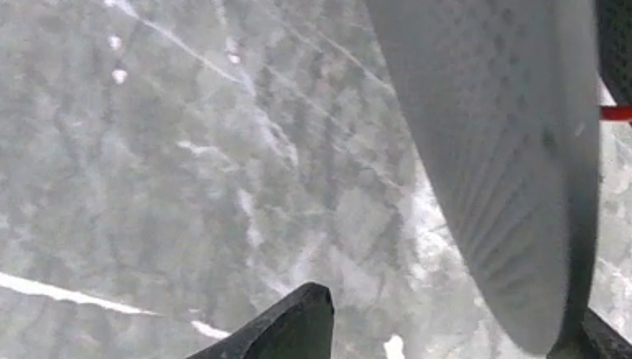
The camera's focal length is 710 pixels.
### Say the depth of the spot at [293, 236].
9.1 in.

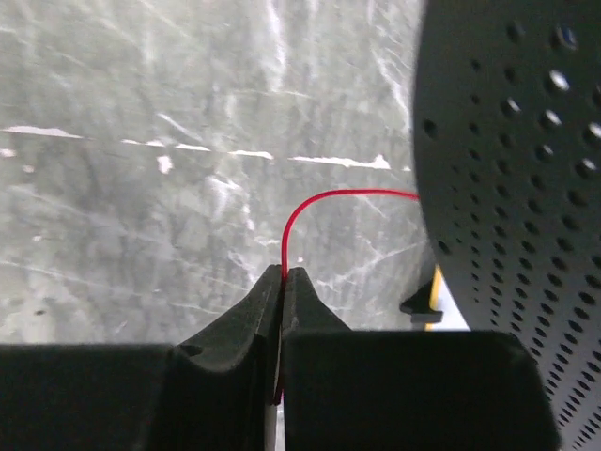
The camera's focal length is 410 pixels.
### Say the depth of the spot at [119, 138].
6.7 in.

